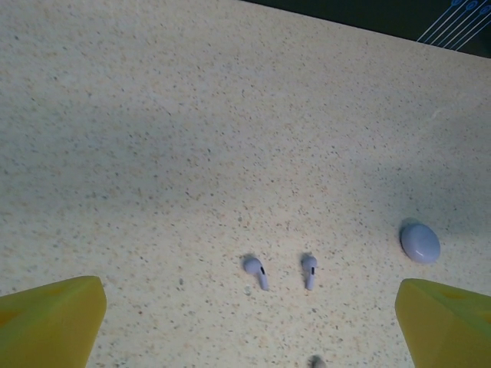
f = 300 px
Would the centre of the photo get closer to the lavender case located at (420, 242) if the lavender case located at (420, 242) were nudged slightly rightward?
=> no
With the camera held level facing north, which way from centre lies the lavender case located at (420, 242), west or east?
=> east
